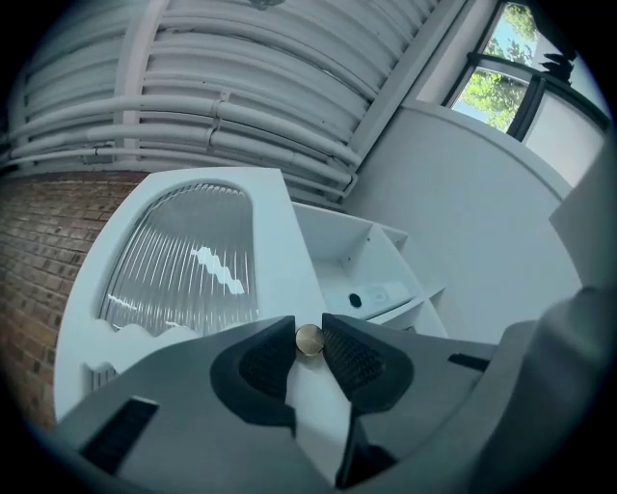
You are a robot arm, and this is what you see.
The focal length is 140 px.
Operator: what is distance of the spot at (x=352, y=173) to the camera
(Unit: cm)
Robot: Depth: 113.4 cm.
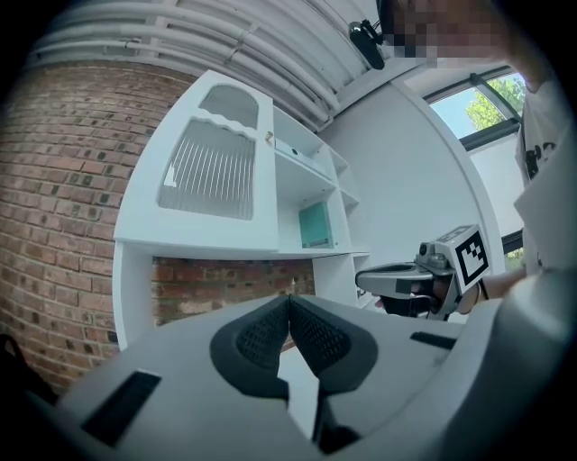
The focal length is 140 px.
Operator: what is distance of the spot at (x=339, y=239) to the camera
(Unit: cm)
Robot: Depth: 64.6 cm.
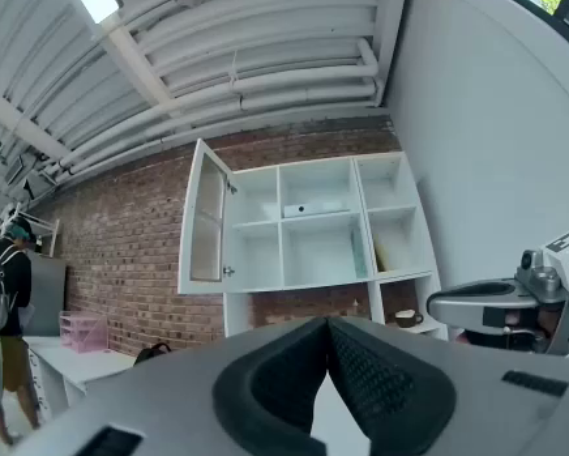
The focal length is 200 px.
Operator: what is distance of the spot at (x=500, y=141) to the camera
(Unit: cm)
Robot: Depth: 41.9 cm.
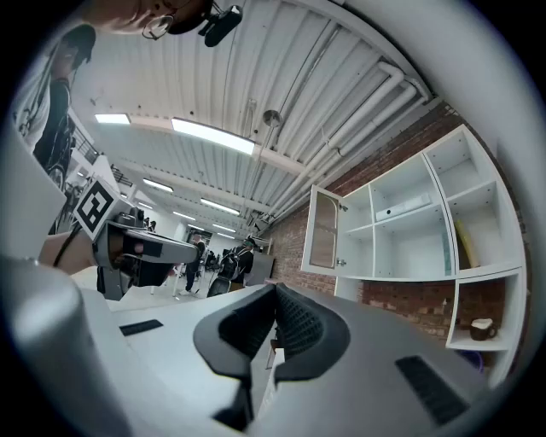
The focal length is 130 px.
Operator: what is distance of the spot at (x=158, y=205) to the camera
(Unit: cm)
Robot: Depth: 459.6 cm.
